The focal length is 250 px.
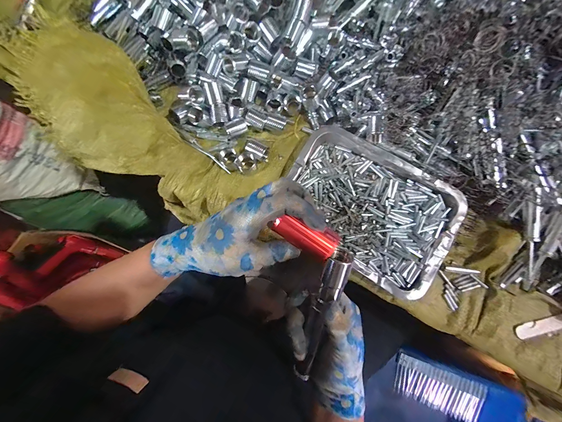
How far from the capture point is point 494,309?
1.161 feet

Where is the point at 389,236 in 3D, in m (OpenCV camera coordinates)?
(0.164, 0.039, 0.371)

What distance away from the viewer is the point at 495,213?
0.38 meters

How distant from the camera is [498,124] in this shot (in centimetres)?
35.4

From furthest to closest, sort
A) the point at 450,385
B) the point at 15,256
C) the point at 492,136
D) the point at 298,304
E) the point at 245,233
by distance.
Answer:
the point at 450,385, the point at 15,256, the point at 492,136, the point at 298,304, the point at 245,233

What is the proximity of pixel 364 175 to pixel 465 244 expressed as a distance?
7.36 inches

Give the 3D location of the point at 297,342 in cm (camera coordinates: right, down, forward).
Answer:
(1.8, 14.4, 26.8)

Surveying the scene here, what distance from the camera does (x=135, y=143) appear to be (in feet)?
1.18

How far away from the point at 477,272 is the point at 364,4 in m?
0.46

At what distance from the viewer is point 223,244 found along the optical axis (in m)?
0.23

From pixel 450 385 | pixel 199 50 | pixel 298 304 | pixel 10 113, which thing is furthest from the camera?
pixel 450 385

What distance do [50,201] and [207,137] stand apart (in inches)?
22.64

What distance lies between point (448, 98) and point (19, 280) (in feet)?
2.97

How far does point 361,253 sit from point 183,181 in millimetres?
300

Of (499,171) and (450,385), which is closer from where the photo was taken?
(499,171)

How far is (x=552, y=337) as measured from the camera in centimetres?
35.1

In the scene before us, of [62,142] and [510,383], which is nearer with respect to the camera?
[62,142]

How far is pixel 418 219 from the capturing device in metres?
0.37

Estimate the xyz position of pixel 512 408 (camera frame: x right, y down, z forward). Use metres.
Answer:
(0.601, 0.514, 0.638)

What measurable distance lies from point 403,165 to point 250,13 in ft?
1.11

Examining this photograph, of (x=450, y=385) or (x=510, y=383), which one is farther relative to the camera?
(x=450, y=385)

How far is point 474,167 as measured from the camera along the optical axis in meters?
0.37

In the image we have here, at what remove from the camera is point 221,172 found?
1.321 ft
